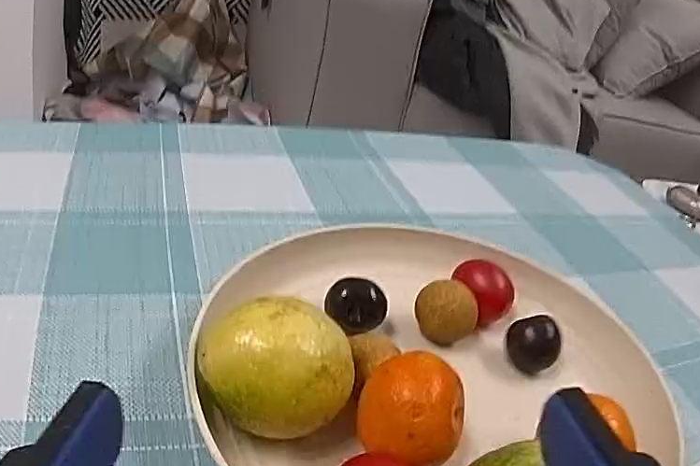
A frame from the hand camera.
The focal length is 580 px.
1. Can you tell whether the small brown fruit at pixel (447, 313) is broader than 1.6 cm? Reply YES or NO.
YES
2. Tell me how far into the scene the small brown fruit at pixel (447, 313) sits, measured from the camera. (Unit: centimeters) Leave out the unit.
24.2
